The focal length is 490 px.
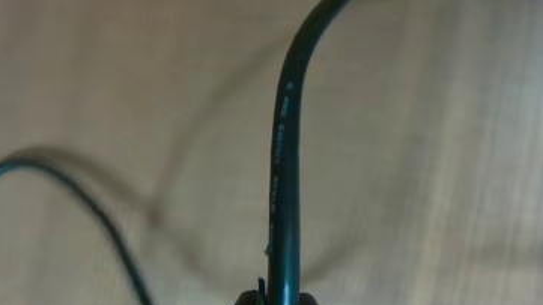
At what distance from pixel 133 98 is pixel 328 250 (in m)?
0.112

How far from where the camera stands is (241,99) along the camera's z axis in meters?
0.212

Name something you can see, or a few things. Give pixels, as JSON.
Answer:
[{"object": "thin black cable", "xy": [288, 125]}]

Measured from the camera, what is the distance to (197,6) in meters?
0.220

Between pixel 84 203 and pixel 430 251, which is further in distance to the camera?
pixel 84 203

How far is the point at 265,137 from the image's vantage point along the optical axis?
0.682 ft

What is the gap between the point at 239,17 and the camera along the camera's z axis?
21.4 cm

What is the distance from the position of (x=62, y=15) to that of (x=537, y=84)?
0.216 meters

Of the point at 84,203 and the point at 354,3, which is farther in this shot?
the point at 84,203

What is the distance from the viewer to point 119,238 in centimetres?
22.5

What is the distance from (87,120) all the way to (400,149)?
145mm

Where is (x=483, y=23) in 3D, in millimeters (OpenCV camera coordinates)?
(82, -50, 186)

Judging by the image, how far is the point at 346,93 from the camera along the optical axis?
19.9 cm

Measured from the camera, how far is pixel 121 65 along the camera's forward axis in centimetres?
22.9

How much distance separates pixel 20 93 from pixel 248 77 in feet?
0.397

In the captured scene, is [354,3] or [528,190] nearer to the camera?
[528,190]

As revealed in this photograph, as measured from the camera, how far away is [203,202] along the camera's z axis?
0.214 metres

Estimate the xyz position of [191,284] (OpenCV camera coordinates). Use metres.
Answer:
(-0.034, 0.057, 0.214)
